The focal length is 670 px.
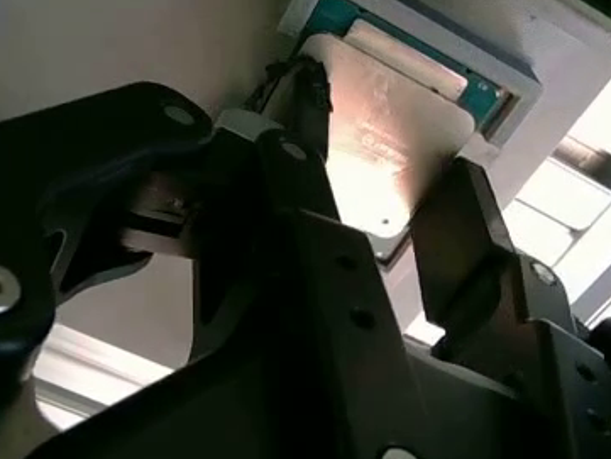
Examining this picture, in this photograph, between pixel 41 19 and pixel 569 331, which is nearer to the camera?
pixel 569 331

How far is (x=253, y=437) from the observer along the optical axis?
7.2cm

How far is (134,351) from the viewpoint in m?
0.214

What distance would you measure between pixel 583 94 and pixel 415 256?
5.6cm

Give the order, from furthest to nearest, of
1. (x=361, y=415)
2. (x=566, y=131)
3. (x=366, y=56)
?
(x=566, y=131), (x=366, y=56), (x=361, y=415)

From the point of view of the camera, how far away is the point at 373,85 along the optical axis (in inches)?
5.59

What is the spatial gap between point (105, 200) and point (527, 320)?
0.069m

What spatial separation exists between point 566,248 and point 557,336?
97mm

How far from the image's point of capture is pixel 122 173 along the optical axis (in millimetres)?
99

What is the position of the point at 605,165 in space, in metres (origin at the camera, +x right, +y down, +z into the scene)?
(0.080, -0.017, 0.174)

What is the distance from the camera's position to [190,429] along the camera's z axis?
71mm

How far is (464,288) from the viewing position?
0.133 meters

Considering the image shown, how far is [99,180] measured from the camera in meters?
0.095

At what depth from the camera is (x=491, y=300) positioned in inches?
4.79

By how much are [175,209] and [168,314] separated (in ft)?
0.317

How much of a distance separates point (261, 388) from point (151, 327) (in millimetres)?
136

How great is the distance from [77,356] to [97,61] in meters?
0.107

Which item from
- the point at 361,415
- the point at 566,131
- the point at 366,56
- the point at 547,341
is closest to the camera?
the point at 361,415

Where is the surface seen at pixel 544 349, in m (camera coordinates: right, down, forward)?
(0.035, 0.018, 0.098)

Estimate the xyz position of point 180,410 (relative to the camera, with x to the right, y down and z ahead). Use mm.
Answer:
(-13, 19, 72)

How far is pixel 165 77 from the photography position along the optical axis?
0.530ft

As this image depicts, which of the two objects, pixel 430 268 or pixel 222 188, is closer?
pixel 222 188

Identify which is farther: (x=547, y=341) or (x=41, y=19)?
(x=41, y=19)
